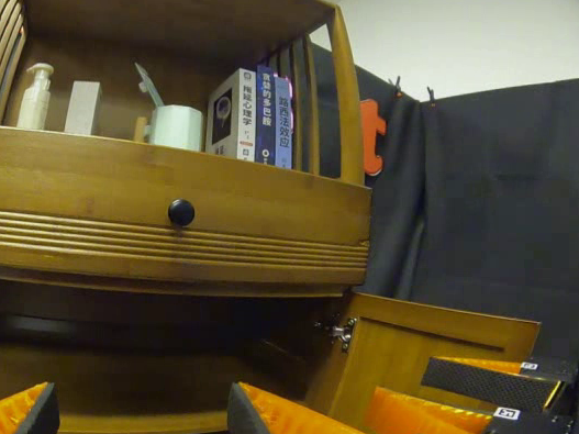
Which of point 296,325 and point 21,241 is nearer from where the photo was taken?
point 21,241

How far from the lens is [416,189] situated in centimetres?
115.1

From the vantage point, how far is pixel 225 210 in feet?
1.10

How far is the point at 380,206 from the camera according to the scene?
1117 mm

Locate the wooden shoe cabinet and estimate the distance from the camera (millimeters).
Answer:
(125, 190), 280 millimeters

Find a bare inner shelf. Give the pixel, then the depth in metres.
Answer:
(92, 389), 0.363 metres

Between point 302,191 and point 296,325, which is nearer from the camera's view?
point 302,191

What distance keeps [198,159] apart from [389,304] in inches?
10.57

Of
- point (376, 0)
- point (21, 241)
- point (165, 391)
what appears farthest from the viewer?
point (376, 0)

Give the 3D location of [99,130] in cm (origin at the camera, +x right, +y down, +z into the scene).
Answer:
(-35.3, -19.9, 58.7)

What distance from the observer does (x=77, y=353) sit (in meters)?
0.48

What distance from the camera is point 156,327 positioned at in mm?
616

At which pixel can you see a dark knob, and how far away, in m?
(181, 212), 0.299 m

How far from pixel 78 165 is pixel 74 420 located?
12.45 inches

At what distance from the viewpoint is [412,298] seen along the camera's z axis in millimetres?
1066

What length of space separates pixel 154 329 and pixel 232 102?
510mm

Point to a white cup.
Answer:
[177, 126]

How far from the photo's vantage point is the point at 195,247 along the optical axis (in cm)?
31.5

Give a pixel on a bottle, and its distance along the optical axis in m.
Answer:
(35, 98), 0.409 m

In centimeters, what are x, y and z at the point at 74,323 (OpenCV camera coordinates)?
(-38.1, 22.9, 52.8)

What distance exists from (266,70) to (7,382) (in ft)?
2.40

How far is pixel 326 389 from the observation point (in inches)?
16.48
